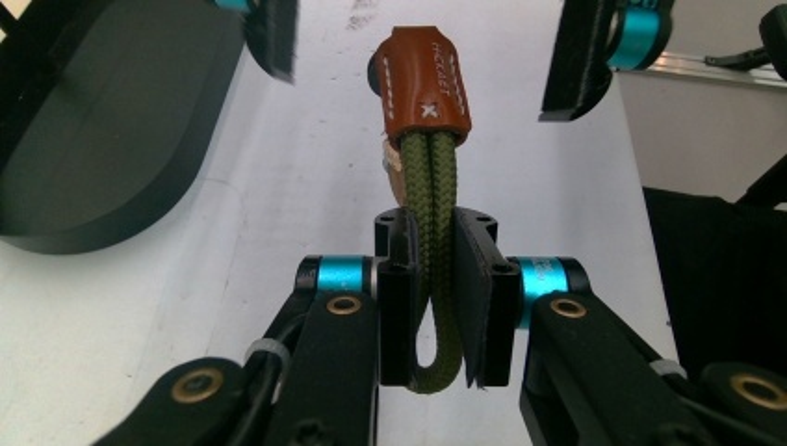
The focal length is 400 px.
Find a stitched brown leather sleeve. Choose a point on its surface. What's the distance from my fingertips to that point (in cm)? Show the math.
Where the fingertips would meet: pixel (428, 249), depth ~ 11.4 cm
Stitched brown leather sleeve: pixel (416, 60), depth ~ 9.6 cm
Ahead = object depth - fingertip depth = 9.6 - 11.4 = -1.8 cm
Right of the fingertips ~ -0.4 cm
Down from the fingertips ~ -4.6 cm
Straight-line distance = sqrt(ahead**2 + right**2 + down**2) = sqrt((-1.8)**2 + (-0.4)**2 + (-4.6)**2) = 5.0 cm
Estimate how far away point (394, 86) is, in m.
0.10
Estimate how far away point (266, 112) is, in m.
0.30
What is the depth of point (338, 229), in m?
0.26
